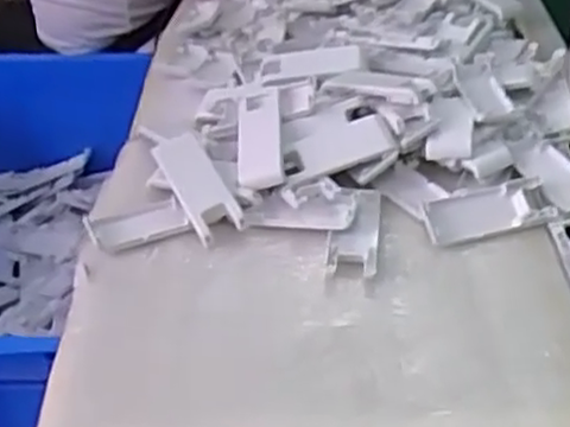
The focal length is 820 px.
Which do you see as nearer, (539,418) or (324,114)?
(539,418)

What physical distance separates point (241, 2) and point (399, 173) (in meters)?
0.397

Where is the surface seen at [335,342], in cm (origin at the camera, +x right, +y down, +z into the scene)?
(3.4, 8.7, 54.8)

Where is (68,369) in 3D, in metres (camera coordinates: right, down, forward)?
(-0.143, 0.103, 0.546)

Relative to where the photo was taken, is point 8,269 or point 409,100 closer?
point 409,100

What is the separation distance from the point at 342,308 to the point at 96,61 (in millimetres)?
596

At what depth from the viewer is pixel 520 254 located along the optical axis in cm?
59.7

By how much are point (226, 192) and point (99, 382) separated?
0.182 meters

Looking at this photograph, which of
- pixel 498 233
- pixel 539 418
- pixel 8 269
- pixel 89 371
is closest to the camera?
pixel 539 418

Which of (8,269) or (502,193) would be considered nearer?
(502,193)

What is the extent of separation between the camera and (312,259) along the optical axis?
1.987ft

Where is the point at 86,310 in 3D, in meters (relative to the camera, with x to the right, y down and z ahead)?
(-0.142, 0.069, 0.588)

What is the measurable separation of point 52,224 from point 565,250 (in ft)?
2.208

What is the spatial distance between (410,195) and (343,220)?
71 mm

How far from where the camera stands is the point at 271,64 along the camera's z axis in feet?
2.548

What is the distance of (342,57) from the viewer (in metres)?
0.760

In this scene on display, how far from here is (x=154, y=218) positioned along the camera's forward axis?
0.652m

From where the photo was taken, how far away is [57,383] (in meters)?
0.539

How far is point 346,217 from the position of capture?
633mm

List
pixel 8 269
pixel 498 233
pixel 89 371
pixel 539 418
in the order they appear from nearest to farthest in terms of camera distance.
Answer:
pixel 539 418
pixel 89 371
pixel 498 233
pixel 8 269

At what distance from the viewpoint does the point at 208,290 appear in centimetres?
59.9

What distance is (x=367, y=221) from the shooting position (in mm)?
633

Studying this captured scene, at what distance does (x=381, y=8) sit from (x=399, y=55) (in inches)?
4.19
